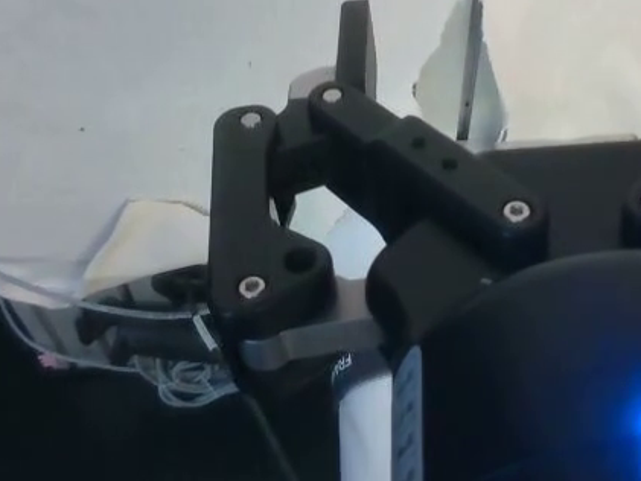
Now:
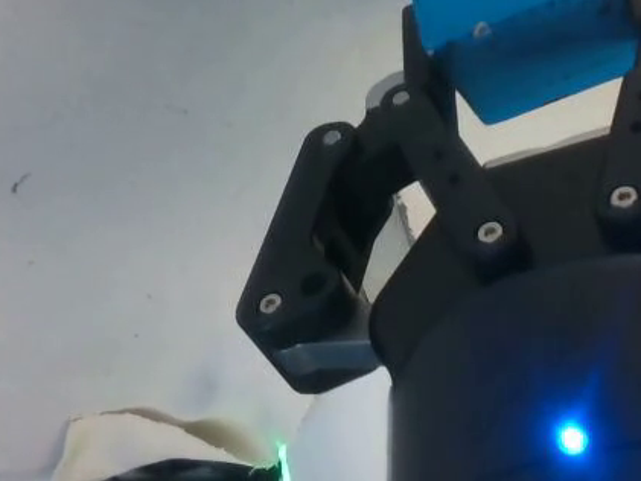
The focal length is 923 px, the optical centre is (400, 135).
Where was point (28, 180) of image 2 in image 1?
out of view
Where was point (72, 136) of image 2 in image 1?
out of view
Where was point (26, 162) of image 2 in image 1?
out of view
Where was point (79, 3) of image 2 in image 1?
out of view
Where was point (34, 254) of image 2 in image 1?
out of view
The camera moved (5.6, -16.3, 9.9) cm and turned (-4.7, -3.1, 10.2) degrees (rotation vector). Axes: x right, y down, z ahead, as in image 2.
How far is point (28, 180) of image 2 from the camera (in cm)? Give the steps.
In image 1: out of view, so can't triangulate
Depth by eye ≈ 38.0 cm
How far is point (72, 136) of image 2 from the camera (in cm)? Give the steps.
In image 1: out of view, so can't triangulate
Depth by eye ≈ 36.1 cm
